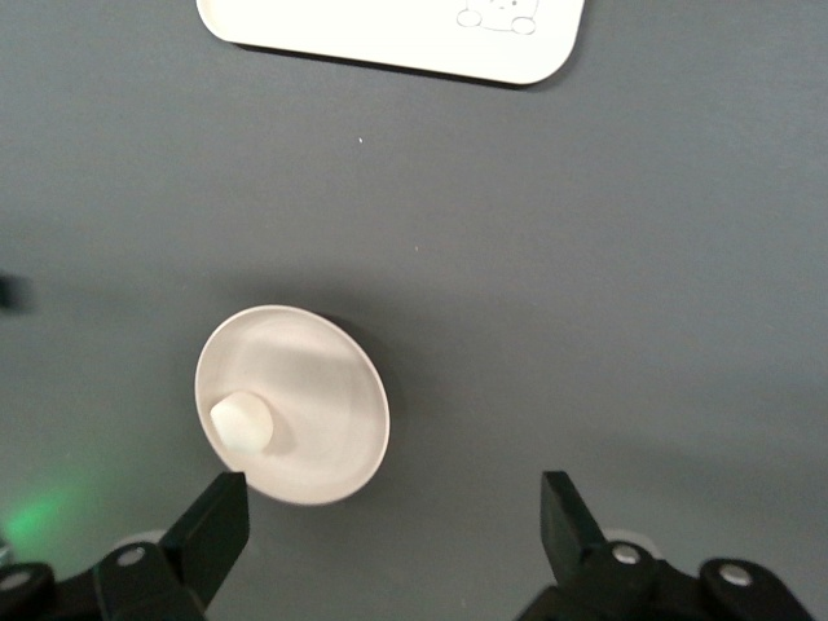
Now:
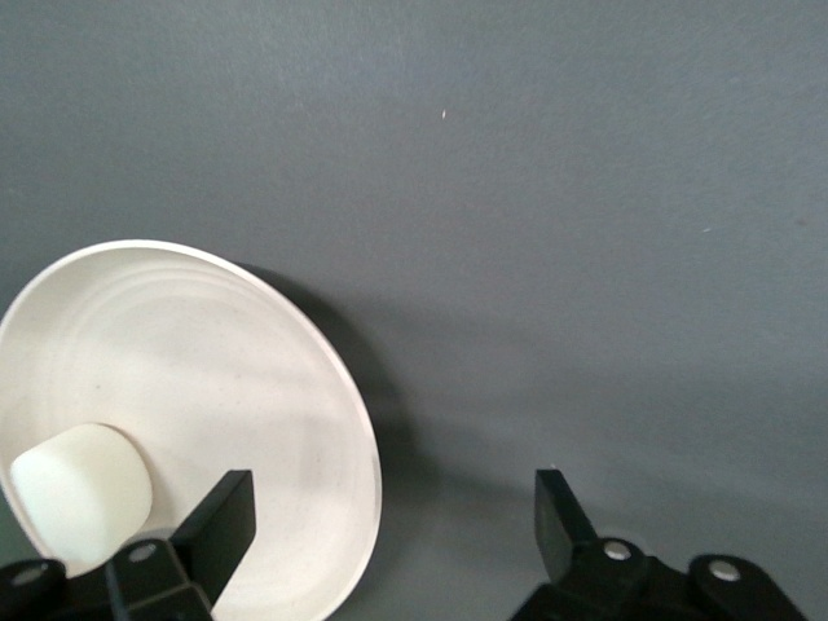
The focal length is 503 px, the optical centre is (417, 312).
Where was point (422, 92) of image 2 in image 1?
[408, 233]
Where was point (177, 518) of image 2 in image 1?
[286, 440]
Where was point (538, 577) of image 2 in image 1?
[472, 468]
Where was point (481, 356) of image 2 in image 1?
[440, 357]
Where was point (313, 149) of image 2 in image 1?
[357, 257]
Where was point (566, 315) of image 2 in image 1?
[478, 337]
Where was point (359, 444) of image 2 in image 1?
[380, 400]
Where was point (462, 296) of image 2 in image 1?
[429, 328]
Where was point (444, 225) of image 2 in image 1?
[420, 294]
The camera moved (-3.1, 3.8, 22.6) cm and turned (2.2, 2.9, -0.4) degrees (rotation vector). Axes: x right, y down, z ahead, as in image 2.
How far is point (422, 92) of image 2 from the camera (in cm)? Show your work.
In image 1: (408, 233)
Lens distortion: small
With the camera's turn undone = (408, 233) rotated by (-2.2, -2.9, 0.4) degrees = (383, 252)
Shift in y = 252 − 92 = 160 px
Pixels from centre = 252 − 312 = -60 px
Depth = (focal length × move down − pixels from centre × move ahead) / shift = (503 × 3.8 − (-60) × 22.6) / 160 = (1911.4 − (-1356)) / 160 = 3267.4 / 160 = 20.4 cm
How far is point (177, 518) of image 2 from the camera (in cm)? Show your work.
In image 1: (286, 440)
Lens distortion: small
With the camera's turn undone = (286, 440) rotated by (-2.2, -2.9, 0.4) degrees = (256, 462)
Shift in x = 256 − 177 = 79 px
Pixels from centre = 256 − 417 = -161 px
Depth = (focal length × move right − pixels from centre × move ahead) / shift = (503 × (-3.1) − (-161) × 22.6) / 79 = (-1559.3 − (-3638.6)) / 79 = 2079.3 / 79 = 26.3 cm
